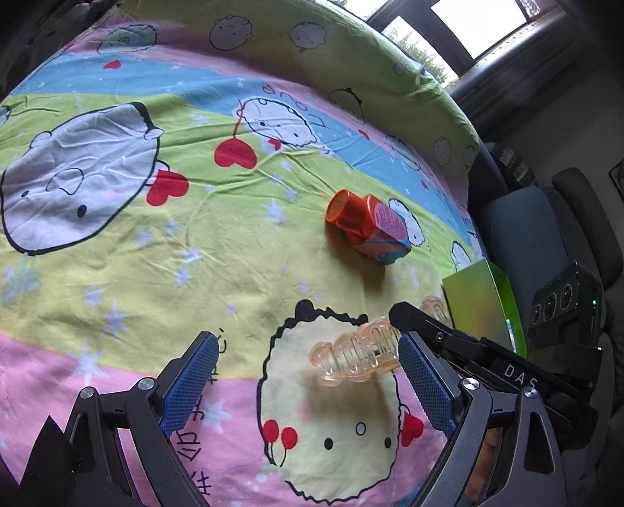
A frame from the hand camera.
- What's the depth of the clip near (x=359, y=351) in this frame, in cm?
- About 13.6 cm.
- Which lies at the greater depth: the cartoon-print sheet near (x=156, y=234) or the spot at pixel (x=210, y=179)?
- The spot at pixel (x=210, y=179).
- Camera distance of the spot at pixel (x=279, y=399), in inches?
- About 4.9 in.
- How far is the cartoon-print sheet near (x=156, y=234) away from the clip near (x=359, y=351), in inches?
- About 5.8 in.
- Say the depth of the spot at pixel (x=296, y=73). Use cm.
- About 34.2 cm.
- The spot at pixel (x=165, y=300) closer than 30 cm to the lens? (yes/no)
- Yes.
